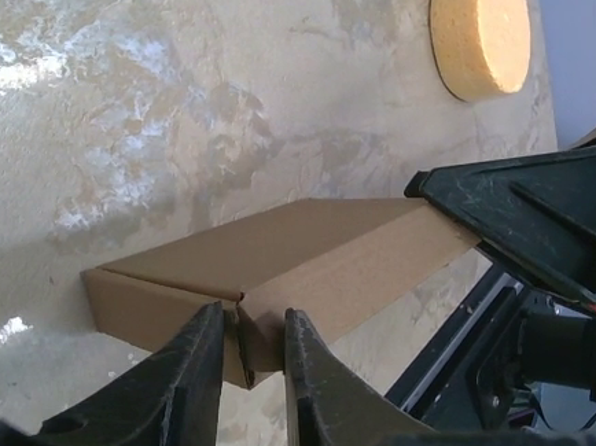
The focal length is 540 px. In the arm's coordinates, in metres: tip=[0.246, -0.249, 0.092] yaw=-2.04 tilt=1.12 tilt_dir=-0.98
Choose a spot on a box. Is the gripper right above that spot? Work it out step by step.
Box: at (301, 260)
Going straight down, the gripper lands at: (252, 317)
Offset right in the image ≈ 0.025 m
Offset up in the image ≈ 0.017 m
Image right, in the arm's axes = (cos(yaw), sin(yaw)) = (cos(-2.04), sin(-2.04)) = (-0.452, -0.892)
Image up, in the arm's axes = (-sin(yaw), cos(yaw)) = (0.892, -0.452)
Move = offset right × image right + offset up × image up = 0.025 × (-0.452, -0.892) + 0.017 × (0.892, -0.452) = (0.004, -0.030) m
Goal = tip + move = (0.246, -0.249) + (0.004, -0.030) = (0.250, -0.279) m
Length of the move = √(0.004² + (-0.030)²) = 0.030 m
Lined up (within 0.02 m)? 0.030 ≥ 0.02, so no
